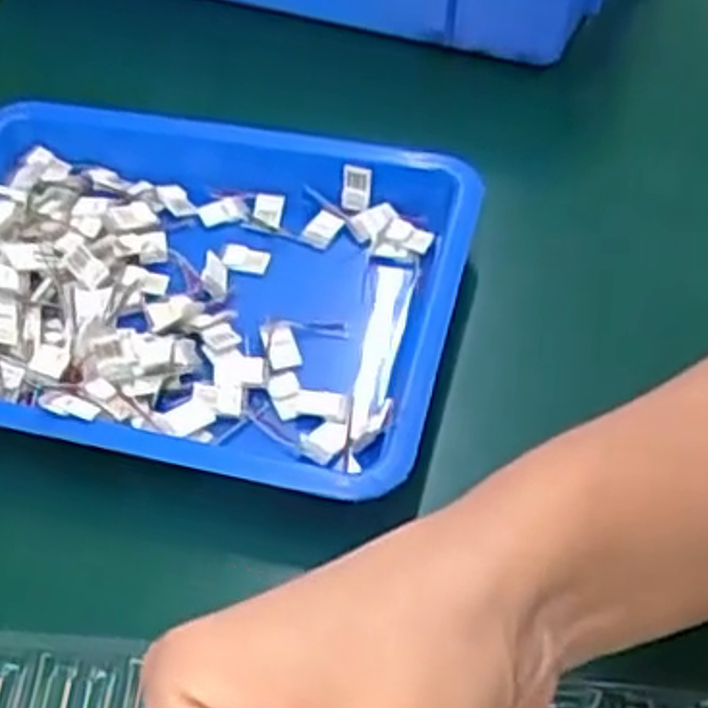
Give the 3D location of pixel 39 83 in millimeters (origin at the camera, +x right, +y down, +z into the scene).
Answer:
(-178, -153, 629)

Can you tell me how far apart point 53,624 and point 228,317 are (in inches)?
5.13

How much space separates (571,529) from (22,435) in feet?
0.669

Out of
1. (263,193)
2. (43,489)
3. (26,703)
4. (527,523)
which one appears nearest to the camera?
(527,523)

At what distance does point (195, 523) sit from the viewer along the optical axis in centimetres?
37.1

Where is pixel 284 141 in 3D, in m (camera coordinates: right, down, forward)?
(-0.030, -0.087, 0.472)

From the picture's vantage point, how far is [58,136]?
1.603 feet

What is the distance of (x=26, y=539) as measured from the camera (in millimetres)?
383

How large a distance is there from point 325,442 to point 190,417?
0.158 ft

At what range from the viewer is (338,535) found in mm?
361

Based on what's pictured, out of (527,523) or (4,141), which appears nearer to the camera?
(527,523)

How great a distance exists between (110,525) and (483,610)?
0.598 ft

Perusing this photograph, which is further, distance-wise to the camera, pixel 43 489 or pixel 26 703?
pixel 43 489

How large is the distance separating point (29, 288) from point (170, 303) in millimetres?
57

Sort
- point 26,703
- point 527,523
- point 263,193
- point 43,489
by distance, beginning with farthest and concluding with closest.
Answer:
point 263,193
point 43,489
point 26,703
point 527,523

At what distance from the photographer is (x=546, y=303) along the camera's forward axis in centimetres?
46.8

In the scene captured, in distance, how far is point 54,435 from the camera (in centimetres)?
37.1

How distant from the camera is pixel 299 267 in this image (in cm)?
45.6

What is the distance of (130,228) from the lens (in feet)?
1.508

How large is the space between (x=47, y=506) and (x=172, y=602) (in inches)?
2.16

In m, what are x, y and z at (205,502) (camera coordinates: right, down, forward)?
(-0.049, 0.049, 0.367)

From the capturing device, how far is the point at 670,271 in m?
0.466

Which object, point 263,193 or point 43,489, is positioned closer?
point 43,489
